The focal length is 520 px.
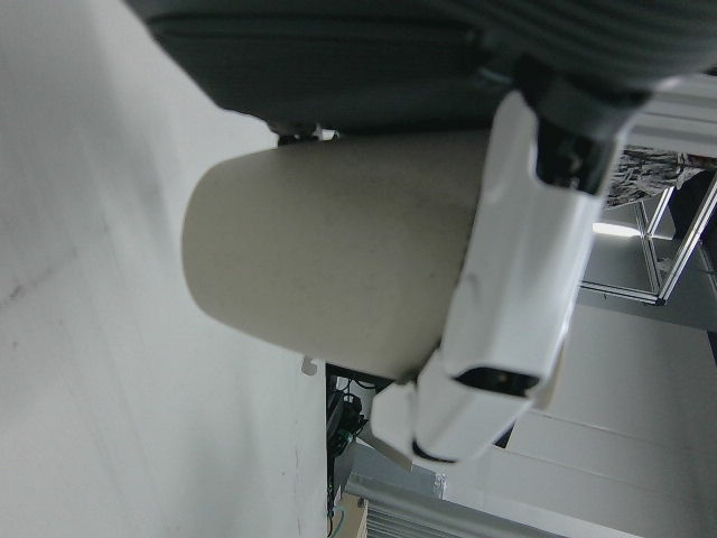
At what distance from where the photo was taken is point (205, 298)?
0.467 feet

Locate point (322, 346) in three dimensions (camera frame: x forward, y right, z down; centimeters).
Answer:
(12.5, -0.9, 1.9)

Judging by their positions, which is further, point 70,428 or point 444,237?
point 70,428

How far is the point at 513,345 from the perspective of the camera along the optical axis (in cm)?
8.3

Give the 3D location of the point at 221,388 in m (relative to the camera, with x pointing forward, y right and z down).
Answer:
(0.479, -0.129, 0.112)

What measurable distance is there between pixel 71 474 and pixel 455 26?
0.34 metres

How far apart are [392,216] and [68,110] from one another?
0.701 ft

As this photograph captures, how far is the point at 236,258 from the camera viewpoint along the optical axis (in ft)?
0.43

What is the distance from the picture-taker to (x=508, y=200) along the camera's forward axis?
7.7cm

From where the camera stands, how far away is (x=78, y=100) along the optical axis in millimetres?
254

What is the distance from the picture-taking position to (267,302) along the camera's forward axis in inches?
5.03

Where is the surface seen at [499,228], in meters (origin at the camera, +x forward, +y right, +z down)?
(0.079, 0.021, -0.006)

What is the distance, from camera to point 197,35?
7.7cm

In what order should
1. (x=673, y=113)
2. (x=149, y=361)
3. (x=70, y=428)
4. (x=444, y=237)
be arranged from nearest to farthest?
(x=444, y=237)
(x=70, y=428)
(x=149, y=361)
(x=673, y=113)

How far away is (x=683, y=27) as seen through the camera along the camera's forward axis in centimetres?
5.5

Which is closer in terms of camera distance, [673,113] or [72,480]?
[72,480]

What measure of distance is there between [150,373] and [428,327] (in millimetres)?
310

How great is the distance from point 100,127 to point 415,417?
0.798 feet

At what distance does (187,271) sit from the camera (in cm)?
14.3

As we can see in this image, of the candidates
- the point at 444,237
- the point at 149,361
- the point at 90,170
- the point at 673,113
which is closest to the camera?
the point at 444,237

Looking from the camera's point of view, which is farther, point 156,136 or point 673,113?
point 673,113

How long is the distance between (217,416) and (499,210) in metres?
0.46

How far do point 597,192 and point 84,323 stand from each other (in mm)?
290
